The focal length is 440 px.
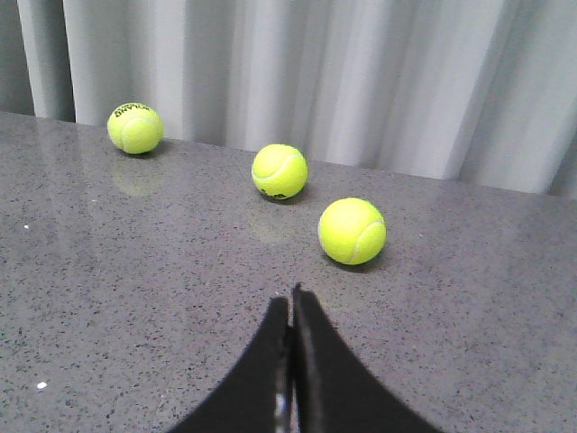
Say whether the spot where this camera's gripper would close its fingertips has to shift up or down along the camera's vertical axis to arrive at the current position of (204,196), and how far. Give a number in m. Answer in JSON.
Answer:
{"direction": "up", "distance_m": 0.044}

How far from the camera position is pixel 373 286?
1.405 feet

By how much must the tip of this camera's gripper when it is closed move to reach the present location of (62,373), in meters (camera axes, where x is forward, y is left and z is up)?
(0.190, 0.155, -0.082)

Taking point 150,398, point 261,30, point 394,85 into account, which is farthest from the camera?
point 394,85

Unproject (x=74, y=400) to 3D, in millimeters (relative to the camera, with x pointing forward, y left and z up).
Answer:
(290, 137, -126)

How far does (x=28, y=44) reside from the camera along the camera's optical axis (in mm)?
626

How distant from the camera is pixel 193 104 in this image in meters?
0.646

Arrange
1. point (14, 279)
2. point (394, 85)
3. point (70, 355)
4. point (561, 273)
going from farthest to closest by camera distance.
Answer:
1. point (394, 85)
2. point (561, 273)
3. point (14, 279)
4. point (70, 355)

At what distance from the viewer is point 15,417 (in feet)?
0.904

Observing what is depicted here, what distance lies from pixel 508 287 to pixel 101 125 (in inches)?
23.18

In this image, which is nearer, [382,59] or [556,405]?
[556,405]

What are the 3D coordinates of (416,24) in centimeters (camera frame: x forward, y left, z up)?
(59.8, -17.4, 24.2)

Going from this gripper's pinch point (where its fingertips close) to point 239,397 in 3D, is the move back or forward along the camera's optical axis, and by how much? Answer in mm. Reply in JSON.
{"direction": "back", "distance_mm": 46}

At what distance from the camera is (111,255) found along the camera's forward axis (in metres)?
0.418

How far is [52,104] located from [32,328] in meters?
0.449

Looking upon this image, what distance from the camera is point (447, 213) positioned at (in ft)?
1.889

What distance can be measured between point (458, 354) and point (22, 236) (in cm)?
40.7

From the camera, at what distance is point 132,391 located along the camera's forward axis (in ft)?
0.986

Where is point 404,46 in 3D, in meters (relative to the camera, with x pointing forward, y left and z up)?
(0.610, -0.162, 0.218)

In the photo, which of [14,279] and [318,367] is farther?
[14,279]

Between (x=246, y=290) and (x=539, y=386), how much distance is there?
0.812 ft

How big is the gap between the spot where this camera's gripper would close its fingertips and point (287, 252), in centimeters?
34.2

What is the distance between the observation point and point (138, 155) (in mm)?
604

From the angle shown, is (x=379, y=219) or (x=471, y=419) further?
(x=379, y=219)

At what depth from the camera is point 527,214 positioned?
23.83 inches

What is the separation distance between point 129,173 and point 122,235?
0.136 metres

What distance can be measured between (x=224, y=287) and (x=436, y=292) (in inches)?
8.04
